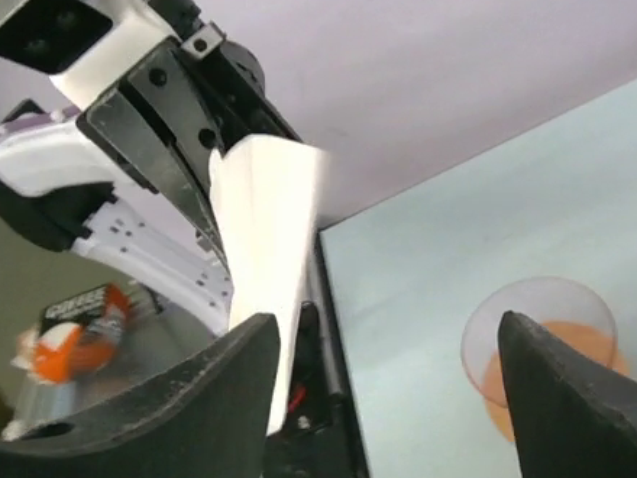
**Robot self-check: advance 0.03 metres in gripper direction; still short of the paper at pixel (x=265, y=184)?**
Yes.

**How far do the fingertips need to slide left or right to match up with the paper at pixel (x=265, y=184)?**
0.042 metres left.

